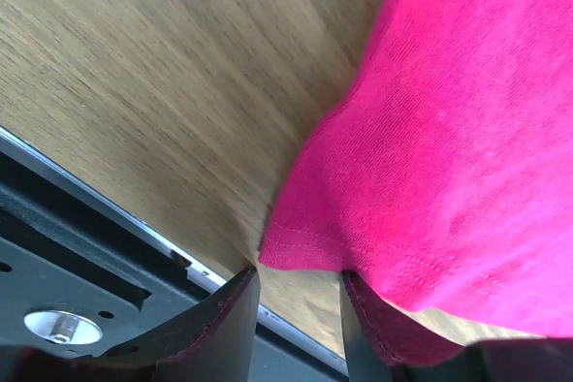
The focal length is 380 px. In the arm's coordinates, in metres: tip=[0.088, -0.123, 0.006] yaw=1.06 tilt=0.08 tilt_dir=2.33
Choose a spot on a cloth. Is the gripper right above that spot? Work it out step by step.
Cloth: pixel (458, 181)
Spot straight below the gripper: (298, 276)
Offset right in the image ≈ 0.048 m
Offset up in the image ≈ 0.051 m
Image right, in the arm's axes = (cos(yaw), sin(yaw)) = (cos(1.06), sin(1.06)) = (0.489, 0.872)
Image up, in the arm's axes = (-sin(yaw), cos(yaw)) = (-0.872, 0.489)
Move = offset right × image right + offset up × image up = 0.048 × (0.489, 0.872) + 0.051 × (-0.872, 0.489) = (-0.021, 0.067) m
New position = tip + move = (0.088, -0.123) + (-0.021, 0.067) = (0.067, -0.056) m
Distance to move = √((-0.021)² + 0.067²) = 0.070 m
Lined up (within 0.02 m)? 0.070 ≥ 0.02, so no
